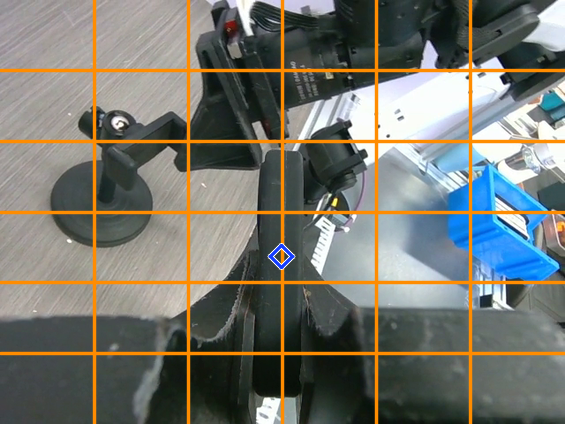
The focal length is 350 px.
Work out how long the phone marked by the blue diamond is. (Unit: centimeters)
I'd guess 6.9cm.
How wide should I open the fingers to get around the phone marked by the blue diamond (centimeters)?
Approximately 1.1cm.
